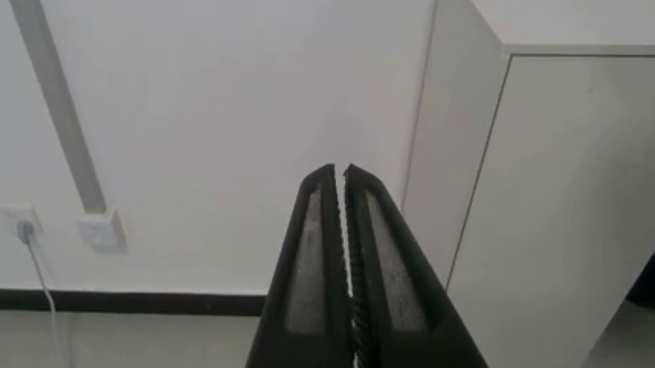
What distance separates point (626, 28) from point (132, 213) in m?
0.740

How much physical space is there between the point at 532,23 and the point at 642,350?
69.8 centimetres

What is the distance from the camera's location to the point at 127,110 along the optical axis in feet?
2.381

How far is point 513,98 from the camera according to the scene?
1.429ft

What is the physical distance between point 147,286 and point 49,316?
231 mm

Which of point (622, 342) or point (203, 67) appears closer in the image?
point (203, 67)

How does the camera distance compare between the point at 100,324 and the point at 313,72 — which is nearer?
the point at 313,72

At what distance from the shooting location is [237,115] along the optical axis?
2.418 feet

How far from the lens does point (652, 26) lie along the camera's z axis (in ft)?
1.468

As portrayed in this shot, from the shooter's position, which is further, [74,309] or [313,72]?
[74,309]

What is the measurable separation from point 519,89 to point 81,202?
27.90 inches

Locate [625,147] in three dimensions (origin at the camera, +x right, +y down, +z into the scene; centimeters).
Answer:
(27.5, -3.4, 48.0)

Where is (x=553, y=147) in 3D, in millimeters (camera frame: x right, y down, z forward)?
(207, -33, 473)

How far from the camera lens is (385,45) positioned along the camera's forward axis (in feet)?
2.225

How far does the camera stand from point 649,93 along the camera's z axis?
17.54 inches

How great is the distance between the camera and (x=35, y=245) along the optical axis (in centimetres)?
89.4

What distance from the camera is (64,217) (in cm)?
85.3

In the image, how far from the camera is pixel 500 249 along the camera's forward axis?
559 mm

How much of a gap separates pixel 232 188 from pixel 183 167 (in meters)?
0.086

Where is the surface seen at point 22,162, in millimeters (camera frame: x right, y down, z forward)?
(-493, -35, 781)

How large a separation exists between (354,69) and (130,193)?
42.4 centimetres
